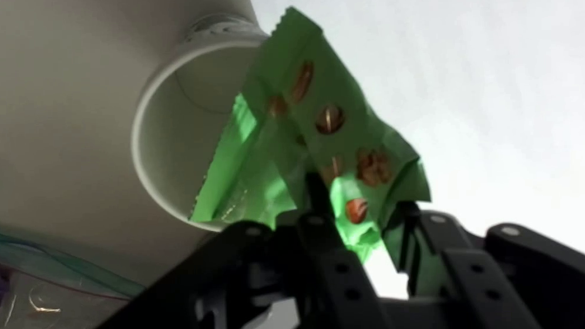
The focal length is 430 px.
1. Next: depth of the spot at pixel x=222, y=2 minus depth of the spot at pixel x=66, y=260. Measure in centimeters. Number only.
-6
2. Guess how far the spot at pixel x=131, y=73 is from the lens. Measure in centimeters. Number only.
28
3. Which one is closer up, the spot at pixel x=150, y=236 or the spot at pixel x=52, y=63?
spot at pixel x=52, y=63
